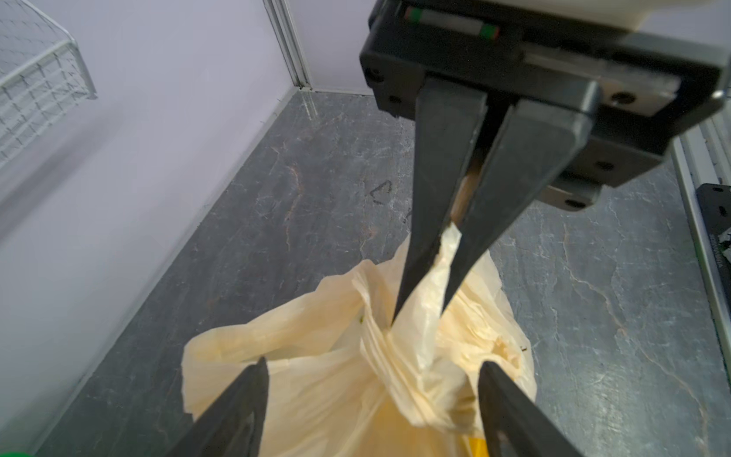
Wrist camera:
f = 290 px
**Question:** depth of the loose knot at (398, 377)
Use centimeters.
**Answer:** 8.6 cm.

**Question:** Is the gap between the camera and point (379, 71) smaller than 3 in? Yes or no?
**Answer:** No.

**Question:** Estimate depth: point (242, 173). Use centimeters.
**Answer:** 56.8 cm.

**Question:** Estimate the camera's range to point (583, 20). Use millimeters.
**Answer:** 79 mm.

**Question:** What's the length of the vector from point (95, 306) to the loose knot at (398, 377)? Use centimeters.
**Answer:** 51.9 cm.

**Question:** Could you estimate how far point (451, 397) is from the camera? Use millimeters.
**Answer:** 88 mm.

